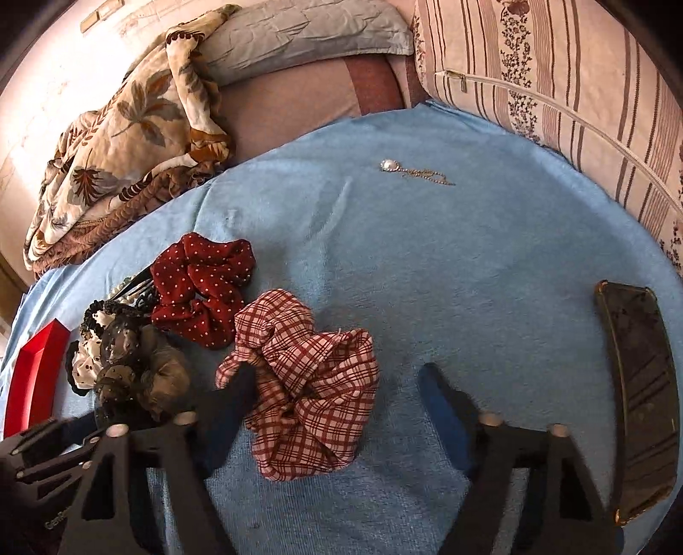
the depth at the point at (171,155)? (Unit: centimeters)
roughly 36.3 centimeters
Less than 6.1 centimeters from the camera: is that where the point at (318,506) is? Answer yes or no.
no
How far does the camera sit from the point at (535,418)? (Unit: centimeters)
roughly 9.0 centimeters
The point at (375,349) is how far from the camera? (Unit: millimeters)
roughly 138 millimeters
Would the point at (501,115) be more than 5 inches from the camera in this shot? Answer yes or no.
yes
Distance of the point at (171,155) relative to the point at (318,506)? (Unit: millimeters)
roughly 538 millimeters
